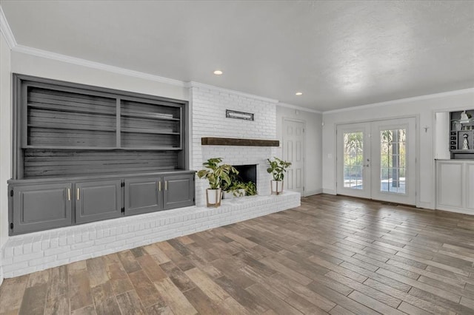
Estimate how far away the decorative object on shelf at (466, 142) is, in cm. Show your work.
Endpoints: (466, 133), (465, 150)
Actual span: about 37.4 cm
Span in pixels = sqrt((466 - 465)^2 + (150 - 133)^2) = 17 px
Focal length: about 240 px
Distance from the camera = focal length * actual span / span in pixels = 240 * 37.4 / 17 = 528.0 cm
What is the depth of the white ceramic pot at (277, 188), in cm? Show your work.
Endpoints: (276, 180), (276, 195)
Actual span: about 34.0 cm
Span in pixels = 195 - 180 = 15 px
Distance from the camera = focal length * actual span / span in pixels = 240 * 34.0 / 15 = 544.0 cm
